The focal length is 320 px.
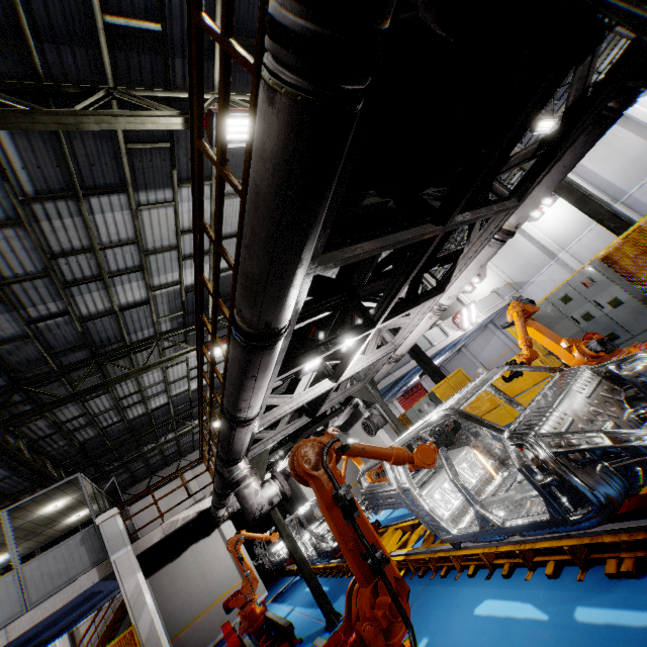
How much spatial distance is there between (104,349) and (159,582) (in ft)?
31.7

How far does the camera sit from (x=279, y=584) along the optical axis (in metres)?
13.4

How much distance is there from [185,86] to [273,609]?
14400 millimetres

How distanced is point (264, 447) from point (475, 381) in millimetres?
5068

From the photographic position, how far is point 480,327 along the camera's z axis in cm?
2738

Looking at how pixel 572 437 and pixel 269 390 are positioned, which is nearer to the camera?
pixel 572 437

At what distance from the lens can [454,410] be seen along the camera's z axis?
3.79 meters

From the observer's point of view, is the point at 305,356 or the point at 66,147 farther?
the point at 66,147

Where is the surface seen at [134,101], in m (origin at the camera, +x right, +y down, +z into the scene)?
(-3.26, -3.84, 5.60)

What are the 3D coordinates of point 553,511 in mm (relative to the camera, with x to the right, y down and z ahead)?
(2074, 1692, 2918)

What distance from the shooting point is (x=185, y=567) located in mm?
13180

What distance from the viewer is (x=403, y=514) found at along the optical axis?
9.46m

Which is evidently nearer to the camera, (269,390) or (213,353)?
(269,390)

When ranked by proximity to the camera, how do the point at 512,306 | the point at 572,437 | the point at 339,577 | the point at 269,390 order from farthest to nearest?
the point at 339,577 → the point at 512,306 → the point at 269,390 → the point at 572,437

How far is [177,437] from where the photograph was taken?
16500 mm

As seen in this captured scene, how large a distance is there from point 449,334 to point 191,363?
1539 centimetres

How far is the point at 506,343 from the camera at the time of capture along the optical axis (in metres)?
28.3

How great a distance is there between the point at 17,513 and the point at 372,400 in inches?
479

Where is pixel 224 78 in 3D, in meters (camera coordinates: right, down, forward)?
(-0.80, -2.00, 2.64)

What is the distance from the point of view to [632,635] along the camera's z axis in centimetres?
228

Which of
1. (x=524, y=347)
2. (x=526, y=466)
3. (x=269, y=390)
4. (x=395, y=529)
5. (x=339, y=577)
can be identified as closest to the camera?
(x=526, y=466)

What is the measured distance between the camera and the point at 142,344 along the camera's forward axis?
1092cm

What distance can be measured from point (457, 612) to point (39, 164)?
369 inches
